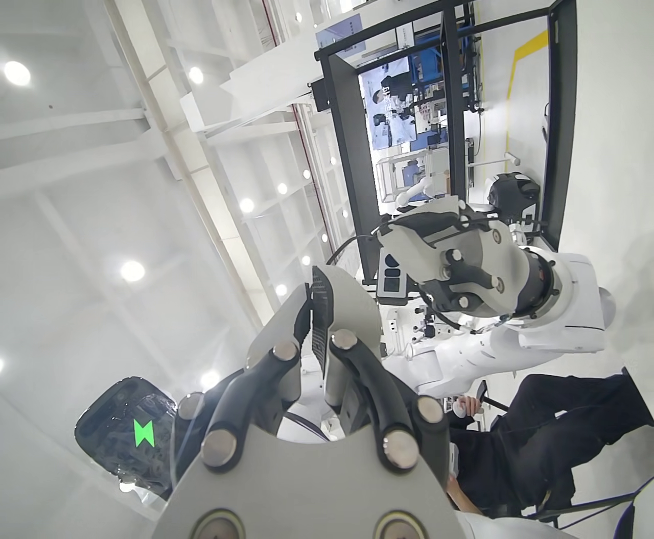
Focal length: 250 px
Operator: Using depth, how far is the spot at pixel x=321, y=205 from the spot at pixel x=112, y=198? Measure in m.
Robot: 3.11
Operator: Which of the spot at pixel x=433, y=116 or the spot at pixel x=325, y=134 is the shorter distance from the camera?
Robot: spot at pixel x=433, y=116
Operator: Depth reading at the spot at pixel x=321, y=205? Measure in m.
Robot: 4.63
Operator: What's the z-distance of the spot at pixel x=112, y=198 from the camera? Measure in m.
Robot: 2.37
